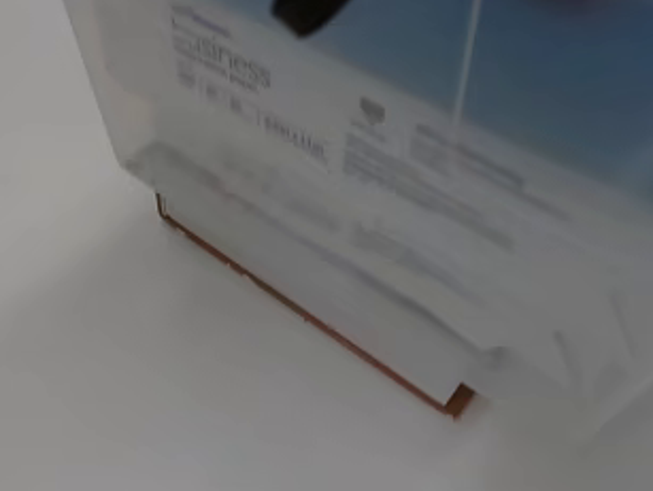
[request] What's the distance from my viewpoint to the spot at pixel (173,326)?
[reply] 298 millimeters
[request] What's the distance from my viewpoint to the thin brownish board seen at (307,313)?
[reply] 292 millimeters
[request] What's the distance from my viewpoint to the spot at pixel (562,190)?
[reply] 153 millimeters
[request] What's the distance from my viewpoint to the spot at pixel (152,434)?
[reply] 266 millimeters
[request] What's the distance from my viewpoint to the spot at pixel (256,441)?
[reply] 266 millimeters
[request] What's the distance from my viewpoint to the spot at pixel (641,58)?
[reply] 120 millimeters
